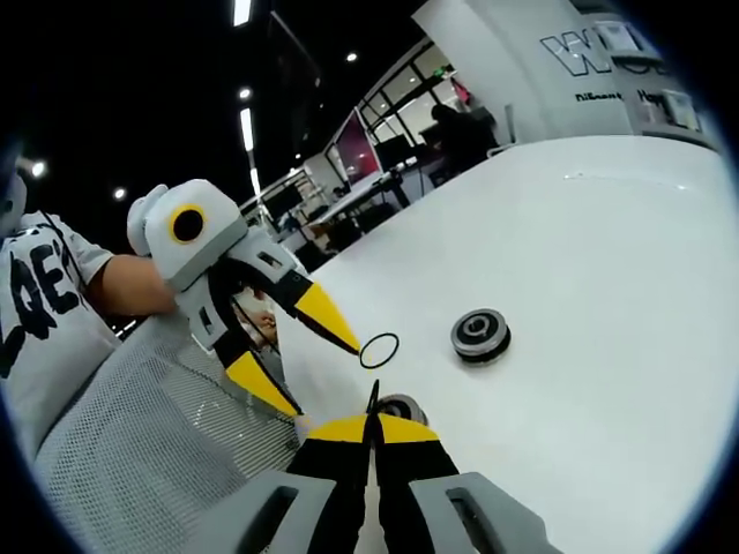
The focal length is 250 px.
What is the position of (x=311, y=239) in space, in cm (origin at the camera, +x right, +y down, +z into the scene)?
(-93.8, -82.9, 362.7)

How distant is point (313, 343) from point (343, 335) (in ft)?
0.616

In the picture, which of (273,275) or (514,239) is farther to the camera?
(514,239)

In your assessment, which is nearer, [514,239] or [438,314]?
[438,314]

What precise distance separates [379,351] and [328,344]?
0.083 metres

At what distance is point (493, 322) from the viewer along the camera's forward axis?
6.07 inches

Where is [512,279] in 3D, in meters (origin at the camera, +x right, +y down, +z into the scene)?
(0.133, -0.013, 0.206)

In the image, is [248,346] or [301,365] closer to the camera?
[248,346]

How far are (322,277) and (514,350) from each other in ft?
1.465

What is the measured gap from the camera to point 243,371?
0.119 meters

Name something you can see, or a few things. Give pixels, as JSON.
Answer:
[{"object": "rubber ring", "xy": [396, 339]}]

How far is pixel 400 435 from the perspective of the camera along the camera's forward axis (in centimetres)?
8.2

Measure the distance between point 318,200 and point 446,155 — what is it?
3.176 meters

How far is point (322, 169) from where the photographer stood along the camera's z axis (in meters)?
4.621

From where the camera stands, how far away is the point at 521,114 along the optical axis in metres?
1.367

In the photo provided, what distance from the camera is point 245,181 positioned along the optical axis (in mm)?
4086

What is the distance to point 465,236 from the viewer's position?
333 mm

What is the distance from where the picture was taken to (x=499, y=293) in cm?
20.1
